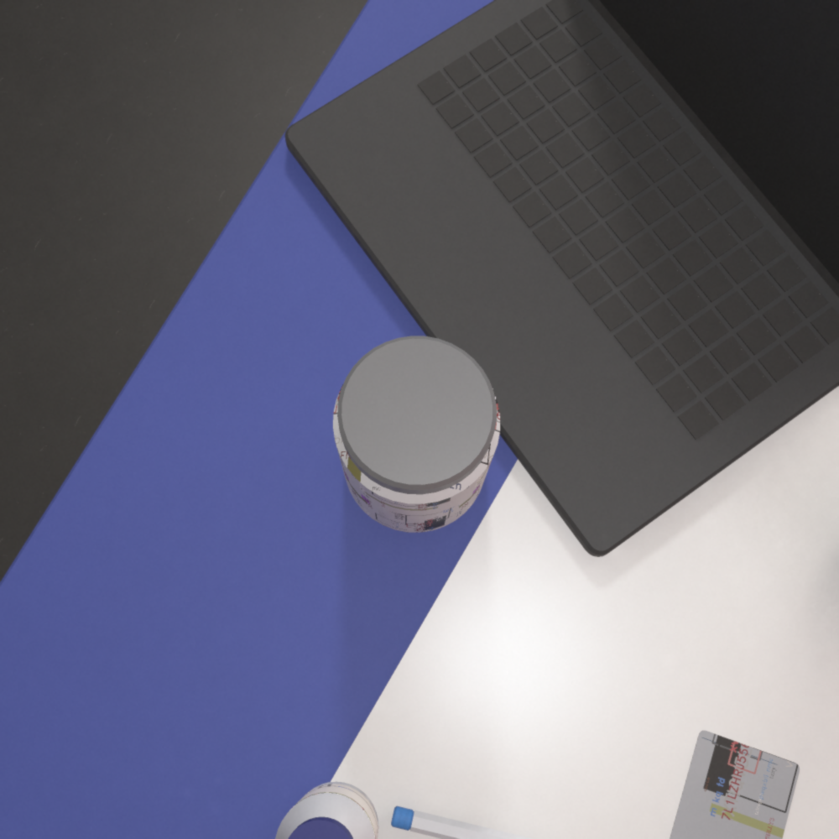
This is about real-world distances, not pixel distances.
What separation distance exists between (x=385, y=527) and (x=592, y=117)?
26.8 cm

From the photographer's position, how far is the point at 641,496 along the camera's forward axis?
0.583m

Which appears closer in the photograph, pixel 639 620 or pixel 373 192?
pixel 639 620

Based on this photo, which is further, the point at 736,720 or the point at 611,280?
the point at 611,280

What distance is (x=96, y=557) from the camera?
0.585 meters

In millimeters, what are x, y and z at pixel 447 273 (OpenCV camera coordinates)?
(16, -82, 613)

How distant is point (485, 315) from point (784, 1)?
21.7cm

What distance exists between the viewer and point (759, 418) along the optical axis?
23.41 inches

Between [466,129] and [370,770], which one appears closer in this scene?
[370,770]

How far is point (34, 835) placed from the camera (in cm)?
55.0

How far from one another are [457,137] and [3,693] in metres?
0.395

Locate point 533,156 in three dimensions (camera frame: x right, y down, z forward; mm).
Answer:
(66, -153, 631)

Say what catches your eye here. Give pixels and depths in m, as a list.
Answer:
- laptop [609,229]: 0.621 m

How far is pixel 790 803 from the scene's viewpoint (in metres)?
0.556

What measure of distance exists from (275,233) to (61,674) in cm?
27.1

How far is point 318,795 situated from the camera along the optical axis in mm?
482

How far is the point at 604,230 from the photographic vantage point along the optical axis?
24.40 inches

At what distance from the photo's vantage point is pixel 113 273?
1512mm
